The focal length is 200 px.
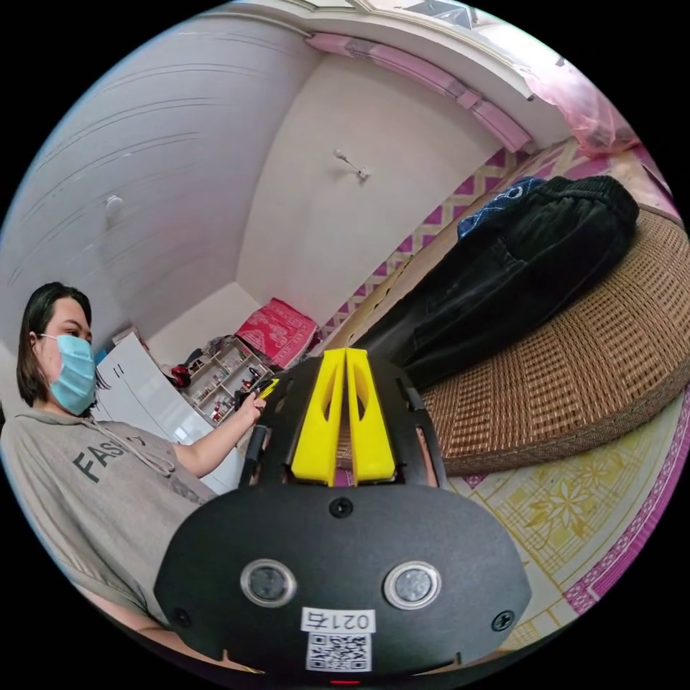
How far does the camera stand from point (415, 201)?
274.4 centimetres

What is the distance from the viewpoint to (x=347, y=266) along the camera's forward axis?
13.401 ft

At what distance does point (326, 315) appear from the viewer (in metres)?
5.21

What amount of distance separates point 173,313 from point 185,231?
2.33m

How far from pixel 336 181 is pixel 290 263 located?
2234mm

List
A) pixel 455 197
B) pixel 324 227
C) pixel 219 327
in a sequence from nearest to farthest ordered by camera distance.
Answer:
pixel 455 197
pixel 324 227
pixel 219 327

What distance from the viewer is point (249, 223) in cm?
432.5

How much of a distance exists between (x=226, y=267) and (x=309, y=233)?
289.4 centimetres

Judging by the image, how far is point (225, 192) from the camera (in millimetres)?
3101

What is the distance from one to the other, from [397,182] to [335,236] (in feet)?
5.28

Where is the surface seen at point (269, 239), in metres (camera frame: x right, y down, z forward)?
(-1.902, -2.740, 4.396)

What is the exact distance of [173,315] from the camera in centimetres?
431.6

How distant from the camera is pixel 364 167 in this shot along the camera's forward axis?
2659 mm

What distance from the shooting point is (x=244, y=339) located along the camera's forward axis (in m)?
4.90

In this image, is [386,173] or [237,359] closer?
[386,173]

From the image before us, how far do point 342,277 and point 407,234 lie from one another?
65.90 inches

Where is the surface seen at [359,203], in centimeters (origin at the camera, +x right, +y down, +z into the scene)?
(22.9, -267.7, 313.4)

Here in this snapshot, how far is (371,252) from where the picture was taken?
3.68 meters

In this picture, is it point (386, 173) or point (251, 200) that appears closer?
point (386, 173)

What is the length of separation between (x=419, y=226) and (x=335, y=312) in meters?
2.78

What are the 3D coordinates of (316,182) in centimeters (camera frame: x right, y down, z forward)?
(-58.9, -324.5, 313.6)

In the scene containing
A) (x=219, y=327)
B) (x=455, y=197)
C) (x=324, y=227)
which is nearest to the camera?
(x=455, y=197)

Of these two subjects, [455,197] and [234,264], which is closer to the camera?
[455,197]
